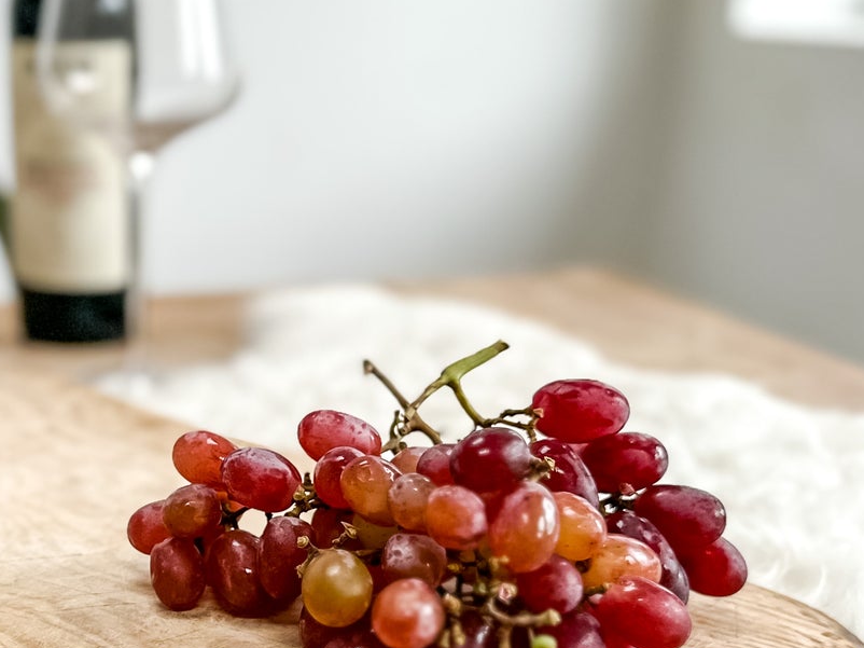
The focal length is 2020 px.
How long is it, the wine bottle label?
Maybe 13.2 cm.

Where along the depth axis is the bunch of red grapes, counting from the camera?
It's about 63.3 cm away.

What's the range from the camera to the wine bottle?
Roughly 104.5 cm from the viewpoint.

